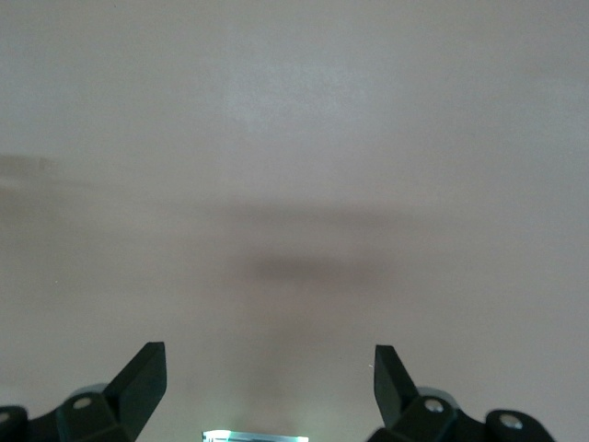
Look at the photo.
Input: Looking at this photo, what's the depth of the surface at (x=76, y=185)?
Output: About 56.2 centimetres.
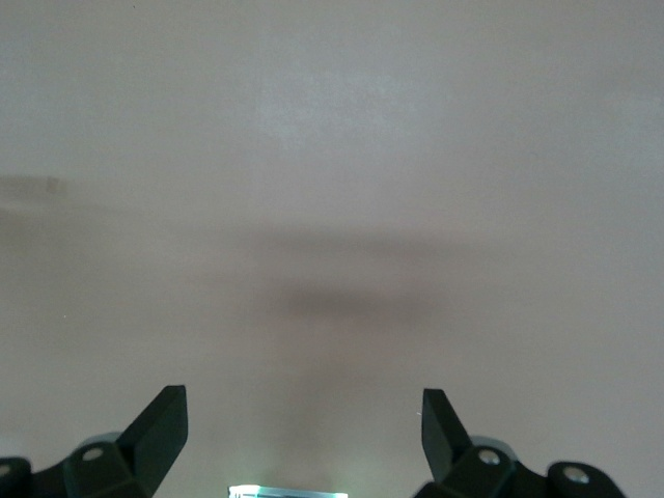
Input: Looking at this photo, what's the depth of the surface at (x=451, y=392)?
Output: About 60.7 centimetres.
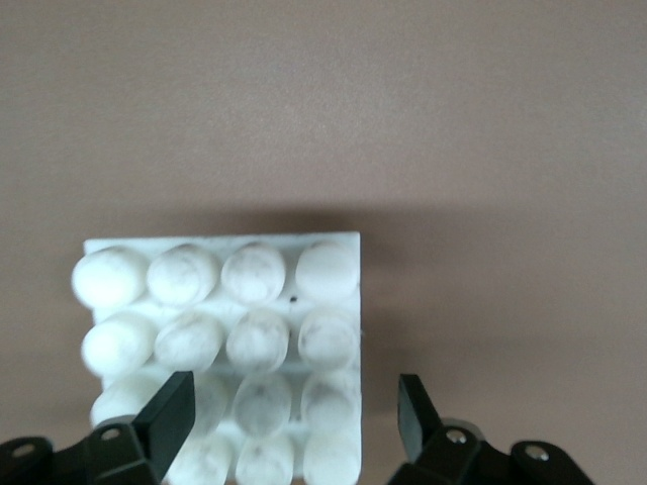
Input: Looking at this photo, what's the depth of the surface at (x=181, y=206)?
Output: About 18.2 centimetres.
